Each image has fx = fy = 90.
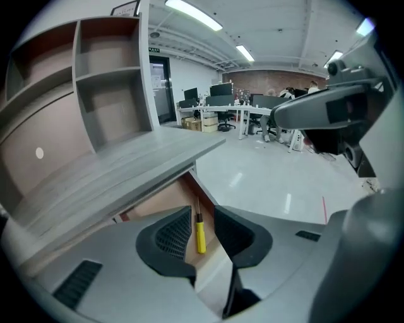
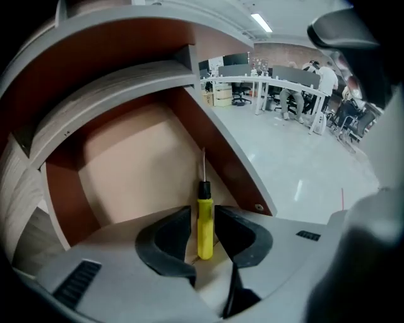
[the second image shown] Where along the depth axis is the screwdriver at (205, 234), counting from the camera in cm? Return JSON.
{"answer_cm": 11.3}

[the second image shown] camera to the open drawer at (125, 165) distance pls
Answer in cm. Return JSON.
{"answer_cm": 10.7}

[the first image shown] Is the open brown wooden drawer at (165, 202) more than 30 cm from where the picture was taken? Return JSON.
{"answer": false}

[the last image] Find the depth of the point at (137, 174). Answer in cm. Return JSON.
{"answer_cm": 11.0}

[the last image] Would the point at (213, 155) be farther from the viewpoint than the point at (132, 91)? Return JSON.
{"answer": true}

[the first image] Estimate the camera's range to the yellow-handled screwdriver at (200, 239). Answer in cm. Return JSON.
{"answer_cm": 21.5}

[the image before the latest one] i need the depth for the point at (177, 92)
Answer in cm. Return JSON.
{"answer_cm": 271.8}

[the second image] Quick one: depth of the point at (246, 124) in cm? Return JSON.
{"answer_cm": 147.2}

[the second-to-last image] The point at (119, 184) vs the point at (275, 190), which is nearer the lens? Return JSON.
{"answer": "point at (119, 184)"}

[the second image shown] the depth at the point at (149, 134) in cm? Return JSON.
{"answer_cm": 12.4}

